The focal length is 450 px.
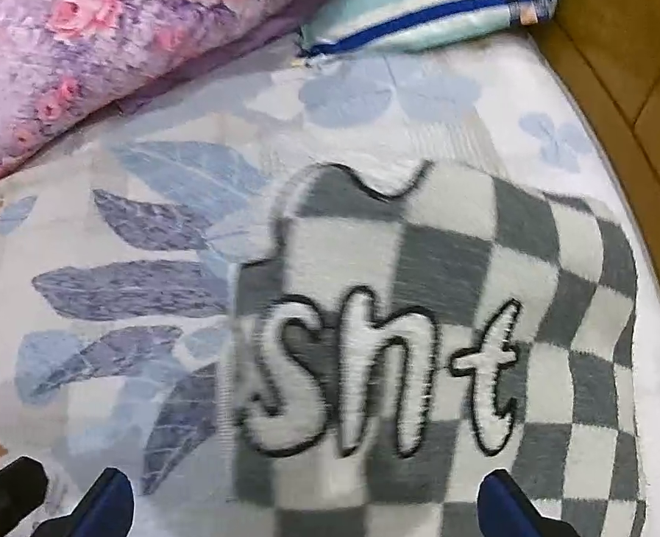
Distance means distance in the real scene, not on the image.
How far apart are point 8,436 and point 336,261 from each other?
0.45 m

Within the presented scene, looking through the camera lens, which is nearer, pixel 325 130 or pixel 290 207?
pixel 290 207

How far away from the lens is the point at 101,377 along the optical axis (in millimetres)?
442

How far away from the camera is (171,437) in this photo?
0.41m

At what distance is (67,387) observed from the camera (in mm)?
435

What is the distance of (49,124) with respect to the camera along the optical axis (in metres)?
0.56

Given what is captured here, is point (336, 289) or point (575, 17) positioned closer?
point (336, 289)

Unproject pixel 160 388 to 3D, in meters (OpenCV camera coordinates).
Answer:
(-0.180, 0.122, 0.438)

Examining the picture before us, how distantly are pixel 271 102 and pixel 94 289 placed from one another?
357 millimetres

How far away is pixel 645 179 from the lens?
458 millimetres

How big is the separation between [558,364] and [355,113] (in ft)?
1.43

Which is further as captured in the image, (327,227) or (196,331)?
(196,331)

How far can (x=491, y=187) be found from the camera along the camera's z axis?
289 millimetres

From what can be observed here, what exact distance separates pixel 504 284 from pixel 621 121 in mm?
398

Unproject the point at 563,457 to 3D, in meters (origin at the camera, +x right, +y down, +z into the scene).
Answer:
(0.178, 0.132, 0.282)

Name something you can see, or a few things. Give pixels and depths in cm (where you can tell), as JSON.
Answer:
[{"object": "floral quilt", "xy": [45, 55], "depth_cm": 52.8}, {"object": "sweater", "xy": [435, 431]}]

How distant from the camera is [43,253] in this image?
522 mm

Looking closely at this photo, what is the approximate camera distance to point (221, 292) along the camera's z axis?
0.49 metres
